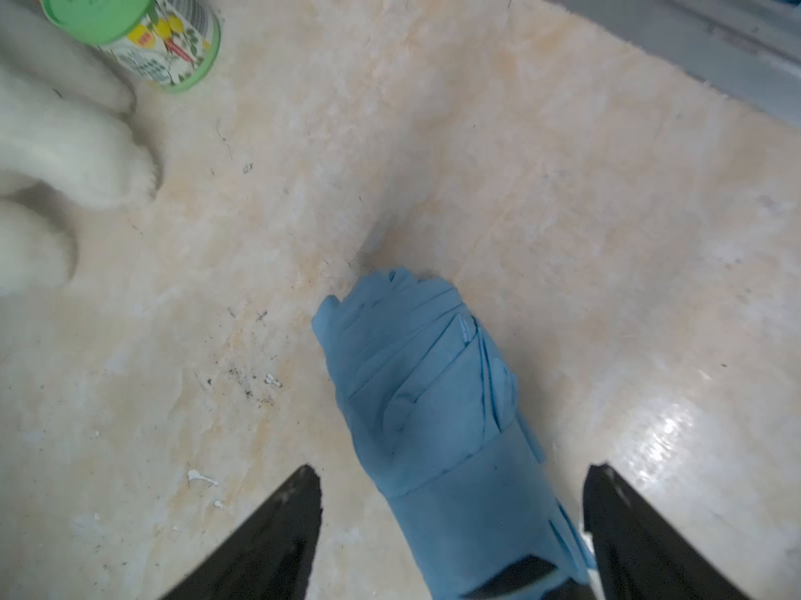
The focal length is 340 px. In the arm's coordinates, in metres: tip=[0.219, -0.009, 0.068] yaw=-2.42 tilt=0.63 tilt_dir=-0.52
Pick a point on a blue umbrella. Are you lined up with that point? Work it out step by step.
Blue umbrella: pixel (443, 415)
Going straight down, the gripper lands at: (454, 464)
Offset right in the image ≈ -0.003 m
Offset up in the image ≈ 0.015 m
Image right, in the arm's axes = (cos(yaw), sin(yaw)) = (cos(-2.42), sin(-2.42)) = (-0.751, -0.661)
Image up, in the arm's axes = (-sin(yaw), cos(yaw)) = (0.661, -0.751)
Move = offset right × image right + offset up × image up = -0.003 × (-0.751, -0.661) + 0.015 × (0.661, -0.751) = (0.012, -0.009) m
New position = tip + move = (0.219, -0.009) + (0.012, -0.009) = (0.231, -0.018) m
Distance to move = √(0.012² + (-0.009)²) = 0.015 m
Lined up (within 0.02 m)? 0.015 < 0.02, so yes
